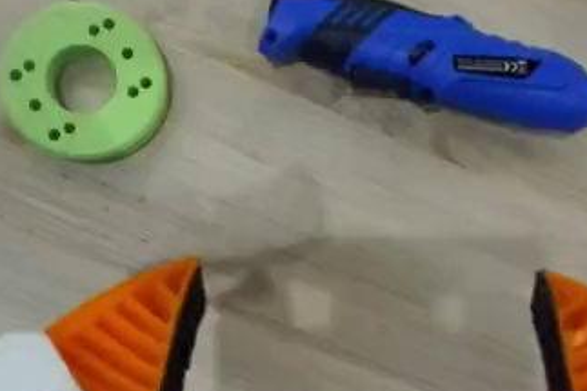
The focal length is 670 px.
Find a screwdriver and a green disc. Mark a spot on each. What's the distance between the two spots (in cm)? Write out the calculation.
Screwdriver: pixel (431, 62), depth ≈ 37.2 cm
Green disc: pixel (86, 79), depth ≈ 38.2 cm
Difference across the image ≈ 19.7 cm
Depth difference = 38.2 − 37.2 = 1.0 cm
Total distance = √(difference across the image² + depth difference²) = √(19.7² + 1.0²) = 19.7 cm
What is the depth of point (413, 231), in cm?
40.9
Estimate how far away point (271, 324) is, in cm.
39.6
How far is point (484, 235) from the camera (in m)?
0.415
